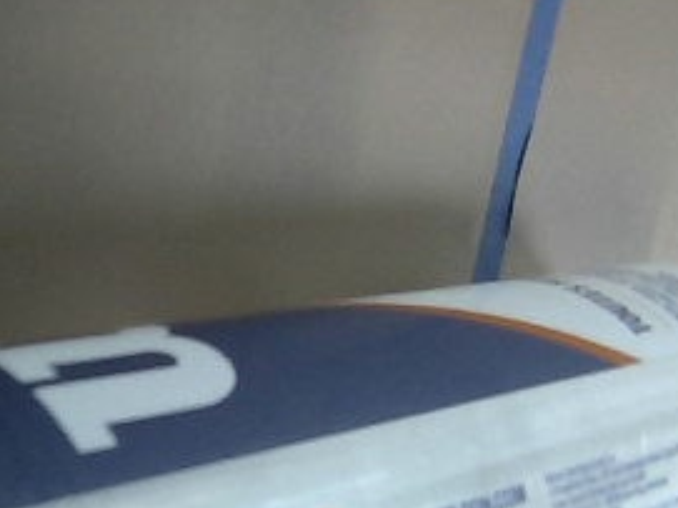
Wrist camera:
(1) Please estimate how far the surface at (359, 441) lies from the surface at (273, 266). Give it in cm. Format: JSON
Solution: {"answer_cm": 8.2}
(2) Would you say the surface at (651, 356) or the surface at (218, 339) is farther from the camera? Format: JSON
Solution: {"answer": "surface at (651, 356)"}
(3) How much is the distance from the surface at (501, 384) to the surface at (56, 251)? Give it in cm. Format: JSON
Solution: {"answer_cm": 7.2}
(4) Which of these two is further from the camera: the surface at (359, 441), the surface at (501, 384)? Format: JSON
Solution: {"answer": "surface at (501, 384)"}
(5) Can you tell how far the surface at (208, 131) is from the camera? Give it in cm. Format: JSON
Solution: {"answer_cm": 20.3}
